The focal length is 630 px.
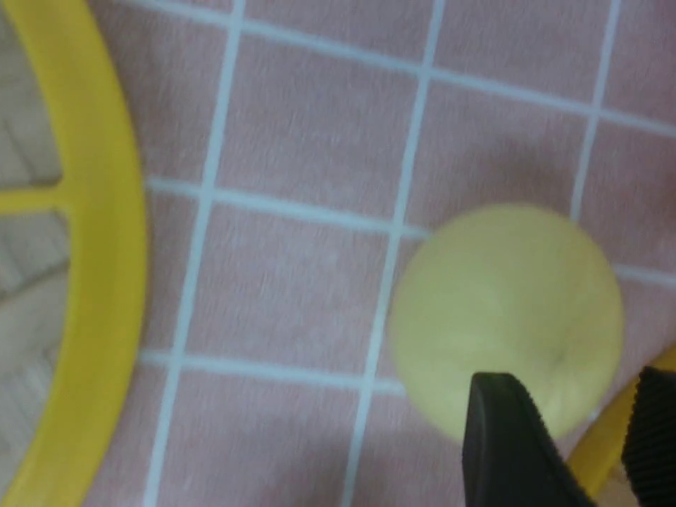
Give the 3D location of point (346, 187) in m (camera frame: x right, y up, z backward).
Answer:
(0.002, 0.016, -0.159)

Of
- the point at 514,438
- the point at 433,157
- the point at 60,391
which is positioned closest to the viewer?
the point at 514,438

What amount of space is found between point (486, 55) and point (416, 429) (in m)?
0.10

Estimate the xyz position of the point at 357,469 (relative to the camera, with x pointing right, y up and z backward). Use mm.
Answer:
(5, -55, -162)

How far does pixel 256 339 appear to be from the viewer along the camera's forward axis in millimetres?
155

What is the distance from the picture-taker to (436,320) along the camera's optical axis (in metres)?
0.15

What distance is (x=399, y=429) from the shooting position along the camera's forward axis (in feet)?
0.54

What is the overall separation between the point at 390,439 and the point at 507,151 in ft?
0.27

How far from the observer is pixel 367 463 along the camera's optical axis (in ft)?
0.53

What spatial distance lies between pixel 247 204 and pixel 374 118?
3.9 centimetres

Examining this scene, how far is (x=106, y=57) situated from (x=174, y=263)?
4.8 cm

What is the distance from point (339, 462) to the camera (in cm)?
16.1

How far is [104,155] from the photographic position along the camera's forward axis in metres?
0.13

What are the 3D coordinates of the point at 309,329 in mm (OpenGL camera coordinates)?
(-7, -19, -158)

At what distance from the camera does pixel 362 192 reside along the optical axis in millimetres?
159

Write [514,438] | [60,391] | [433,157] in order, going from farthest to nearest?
[433,157] > [60,391] > [514,438]

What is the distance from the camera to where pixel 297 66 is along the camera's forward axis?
15.5cm

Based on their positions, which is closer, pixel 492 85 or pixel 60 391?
pixel 60 391

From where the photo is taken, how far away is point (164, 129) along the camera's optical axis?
0.15m

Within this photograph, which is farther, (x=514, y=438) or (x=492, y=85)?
(x=492, y=85)

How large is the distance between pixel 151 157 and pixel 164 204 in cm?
1.1

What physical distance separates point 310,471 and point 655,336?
0.332ft
